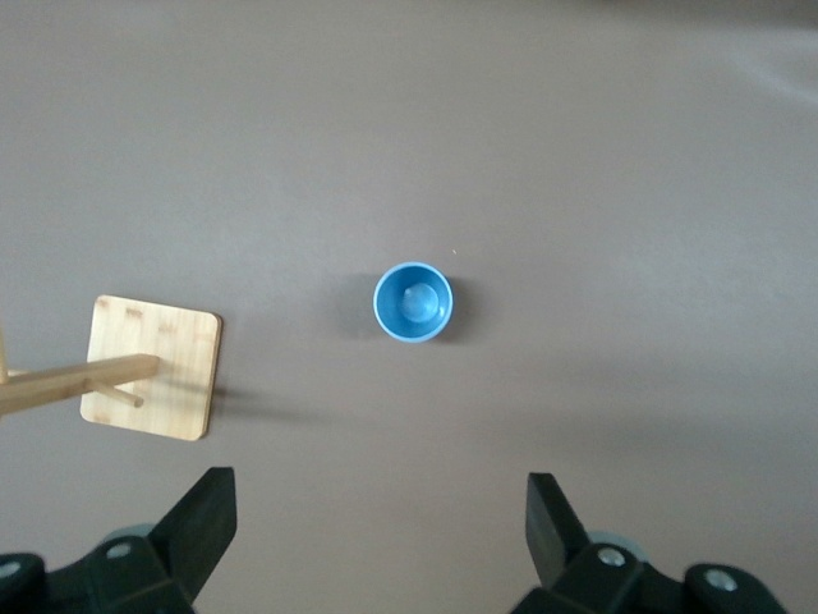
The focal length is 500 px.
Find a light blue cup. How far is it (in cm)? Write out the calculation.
Pixel: (413, 301)
Edge pixels: (373, 302), (453, 302)
Span in the image = 453 - 373 = 80 px
Physical span ≈ 8.9 cm
Distance from the camera = focal length × physical span / span in the image = 500 × 8.9 / 80 = 55.6 cm
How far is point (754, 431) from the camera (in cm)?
57.6
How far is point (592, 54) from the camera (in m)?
0.58
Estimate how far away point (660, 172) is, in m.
0.58
